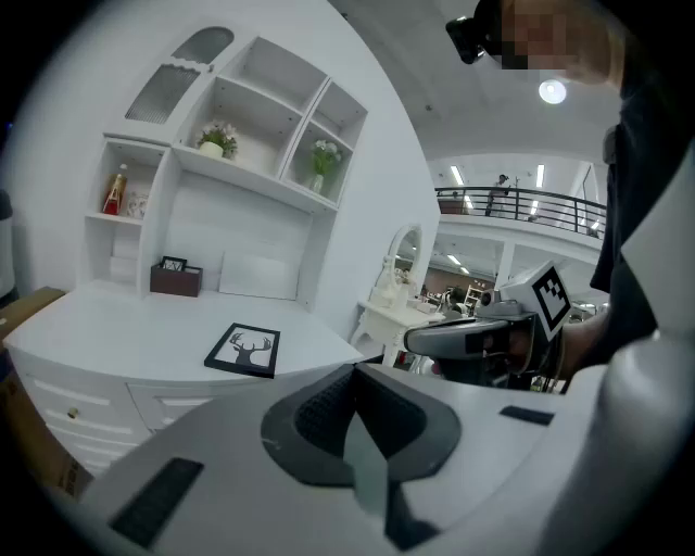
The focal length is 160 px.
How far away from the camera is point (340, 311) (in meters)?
1.228

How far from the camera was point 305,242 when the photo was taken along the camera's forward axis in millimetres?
916

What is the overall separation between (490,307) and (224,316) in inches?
26.88

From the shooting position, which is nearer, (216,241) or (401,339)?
(216,241)

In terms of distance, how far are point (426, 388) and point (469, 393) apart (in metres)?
0.020

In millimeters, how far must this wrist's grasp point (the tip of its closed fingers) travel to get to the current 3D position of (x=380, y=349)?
1741

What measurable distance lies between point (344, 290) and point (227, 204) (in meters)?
0.891

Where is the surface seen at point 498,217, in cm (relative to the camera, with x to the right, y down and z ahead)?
(326.4, -141.3, 274.2)

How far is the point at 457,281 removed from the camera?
4993 millimetres

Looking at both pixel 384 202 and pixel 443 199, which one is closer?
pixel 384 202

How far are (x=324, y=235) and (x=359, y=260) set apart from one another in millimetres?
484

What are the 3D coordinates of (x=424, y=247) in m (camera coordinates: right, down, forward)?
(0.873, -0.414, 1.831)

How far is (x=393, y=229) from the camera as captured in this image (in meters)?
1.387

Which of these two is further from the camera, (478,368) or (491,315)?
(491,315)

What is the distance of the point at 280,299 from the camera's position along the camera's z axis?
33.58 inches

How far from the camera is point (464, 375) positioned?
139 mm

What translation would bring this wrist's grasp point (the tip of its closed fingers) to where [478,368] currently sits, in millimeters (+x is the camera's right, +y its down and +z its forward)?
(124, 37, 22)

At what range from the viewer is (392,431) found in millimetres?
63

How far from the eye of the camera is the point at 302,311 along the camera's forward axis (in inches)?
30.68

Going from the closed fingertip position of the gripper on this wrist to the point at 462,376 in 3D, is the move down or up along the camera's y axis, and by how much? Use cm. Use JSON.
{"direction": "down", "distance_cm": 4.7}

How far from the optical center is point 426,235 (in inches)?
71.41

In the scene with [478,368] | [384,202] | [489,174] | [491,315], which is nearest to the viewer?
[478,368]

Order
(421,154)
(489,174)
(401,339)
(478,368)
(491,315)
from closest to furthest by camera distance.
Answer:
(478,368) < (491,315) < (401,339) < (421,154) < (489,174)

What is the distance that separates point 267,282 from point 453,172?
18.341 feet

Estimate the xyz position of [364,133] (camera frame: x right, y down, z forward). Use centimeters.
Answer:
(7.2, -77.7, 68.0)

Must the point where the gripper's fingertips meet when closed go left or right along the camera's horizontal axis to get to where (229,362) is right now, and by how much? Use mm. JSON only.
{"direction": "left", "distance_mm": 271}

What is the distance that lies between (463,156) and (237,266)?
5468 mm
